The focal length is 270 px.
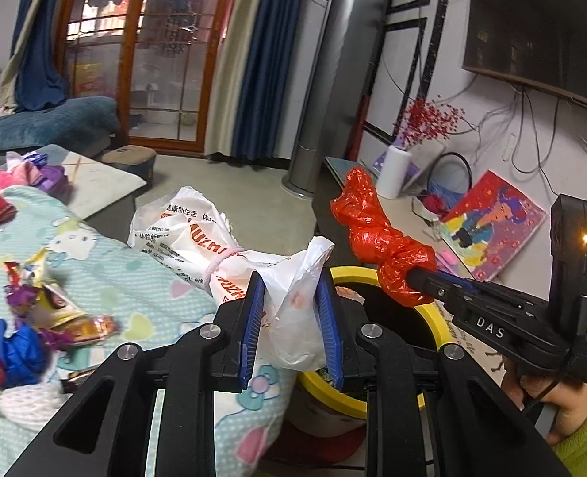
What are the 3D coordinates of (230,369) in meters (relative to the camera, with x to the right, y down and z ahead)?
(-0.017, 0.037, 0.069)

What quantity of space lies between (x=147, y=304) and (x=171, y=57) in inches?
89.93

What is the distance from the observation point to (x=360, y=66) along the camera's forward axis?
1457 mm

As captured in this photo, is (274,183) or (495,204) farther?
(274,183)

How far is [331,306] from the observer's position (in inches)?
3.66

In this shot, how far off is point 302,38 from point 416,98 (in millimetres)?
1028

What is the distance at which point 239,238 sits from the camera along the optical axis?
133.1 cm

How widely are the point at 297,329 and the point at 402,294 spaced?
13.3cm

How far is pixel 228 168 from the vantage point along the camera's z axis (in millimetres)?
1979

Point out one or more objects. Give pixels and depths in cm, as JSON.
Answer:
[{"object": "bedspread", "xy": [120, 288], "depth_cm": 25.2}, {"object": "yellow-rimmed black bin", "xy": [425, 315], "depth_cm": 41.7}, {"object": "white plastic bag", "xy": [217, 248], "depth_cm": 14.1}, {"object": "red bag", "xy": [381, 240], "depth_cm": 22.9}]

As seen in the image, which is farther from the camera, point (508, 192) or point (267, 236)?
point (267, 236)

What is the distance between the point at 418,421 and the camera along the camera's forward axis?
4.7cm

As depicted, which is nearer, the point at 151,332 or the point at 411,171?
the point at 151,332

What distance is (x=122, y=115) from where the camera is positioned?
1.838m

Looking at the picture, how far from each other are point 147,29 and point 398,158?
7.274 feet

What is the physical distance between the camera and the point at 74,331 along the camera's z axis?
0.184 m

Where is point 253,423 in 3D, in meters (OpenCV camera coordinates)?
(-0.031, 0.149, 0.180)

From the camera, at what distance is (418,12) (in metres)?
1.012
